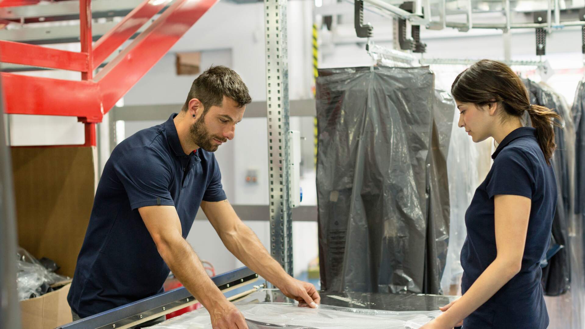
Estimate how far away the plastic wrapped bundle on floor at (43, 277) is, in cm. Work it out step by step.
Edge pixels: (16, 279), (71, 279)
True size ≈ 30.0 cm
Apparent size = 71 − 16 = 55 px
Focal length ≈ 520 px
Distance = focal length × true size ÷ apparent size = 520 × 30.0 ÷ 55 = 283.6 cm
